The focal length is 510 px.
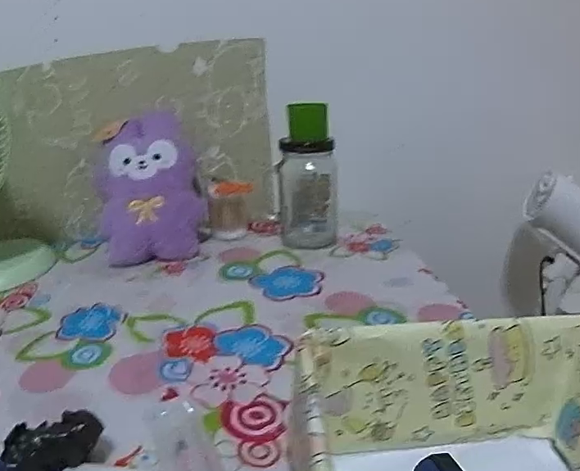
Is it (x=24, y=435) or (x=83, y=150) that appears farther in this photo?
(x=83, y=150)

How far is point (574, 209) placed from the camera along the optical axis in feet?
2.253

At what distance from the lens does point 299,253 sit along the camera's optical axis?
655 mm

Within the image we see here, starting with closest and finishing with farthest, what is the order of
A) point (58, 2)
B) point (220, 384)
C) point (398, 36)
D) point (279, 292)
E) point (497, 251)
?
1. point (220, 384)
2. point (279, 292)
3. point (58, 2)
4. point (398, 36)
5. point (497, 251)

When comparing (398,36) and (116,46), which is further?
(398,36)

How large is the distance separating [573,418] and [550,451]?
0.103 ft

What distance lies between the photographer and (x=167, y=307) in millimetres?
514

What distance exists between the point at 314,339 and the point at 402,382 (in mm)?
61

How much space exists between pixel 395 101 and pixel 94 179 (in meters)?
0.469

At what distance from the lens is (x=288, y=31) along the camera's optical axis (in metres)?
0.713

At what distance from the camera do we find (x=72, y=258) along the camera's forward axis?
2.195 ft

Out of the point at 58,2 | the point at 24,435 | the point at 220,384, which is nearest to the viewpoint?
the point at 24,435

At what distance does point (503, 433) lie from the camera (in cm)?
29.4

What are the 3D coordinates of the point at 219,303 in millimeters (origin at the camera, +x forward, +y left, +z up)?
(521, 73, -71)

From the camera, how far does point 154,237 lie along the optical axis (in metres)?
0.625

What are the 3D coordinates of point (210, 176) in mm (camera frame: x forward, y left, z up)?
(761, 118, 91)

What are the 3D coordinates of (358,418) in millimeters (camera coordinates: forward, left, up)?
(282, -42, -106)

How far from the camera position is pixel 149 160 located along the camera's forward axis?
2.115 ft

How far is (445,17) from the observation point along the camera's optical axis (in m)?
0.740

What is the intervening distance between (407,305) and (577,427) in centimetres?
25.4

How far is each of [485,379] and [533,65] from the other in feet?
2.335

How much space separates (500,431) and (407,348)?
100 millimetres

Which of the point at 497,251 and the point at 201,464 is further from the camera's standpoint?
the point at 497,251
